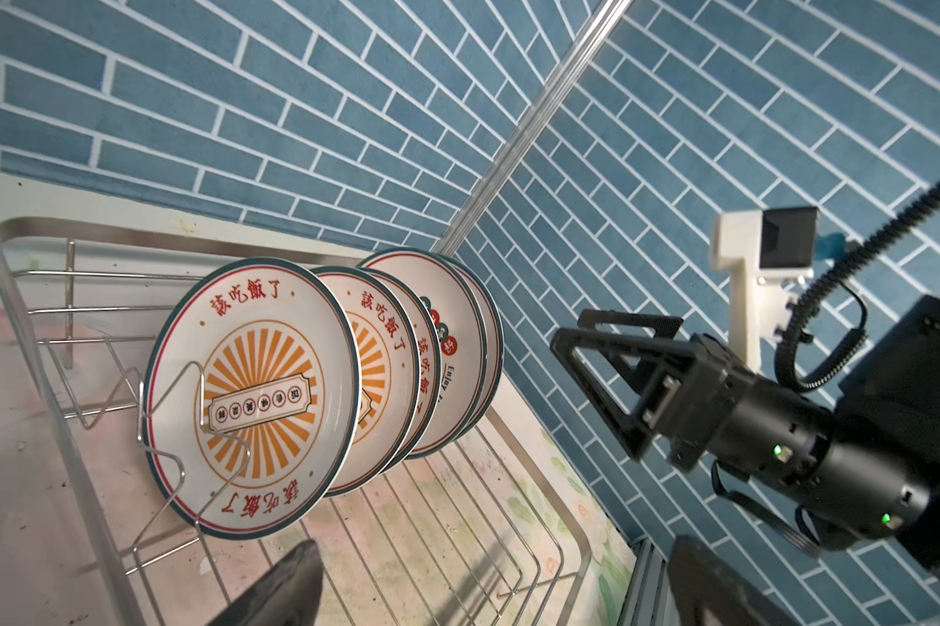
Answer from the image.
distance, fingertips to the red-lettered plate located at [259, 323] = 25.8 cm
fingertip-to-rack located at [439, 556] lateral offset = 5.2 cm to the left
TCP vertical move in camera frame for the rack = Down
the rack approach-axis distance ahead of gripper = 17.3 cm
